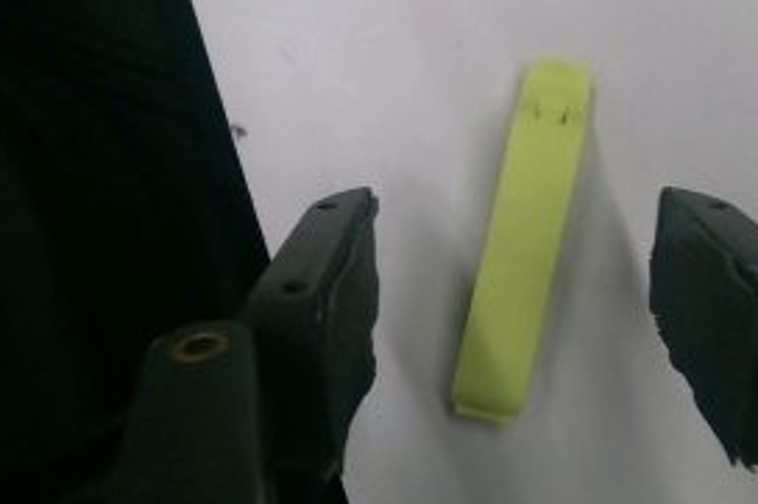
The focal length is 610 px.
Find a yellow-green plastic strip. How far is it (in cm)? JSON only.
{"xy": [522, 243], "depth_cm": 10.9}
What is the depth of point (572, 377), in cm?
11.4
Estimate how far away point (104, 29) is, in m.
0.219
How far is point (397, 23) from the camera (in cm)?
12.3
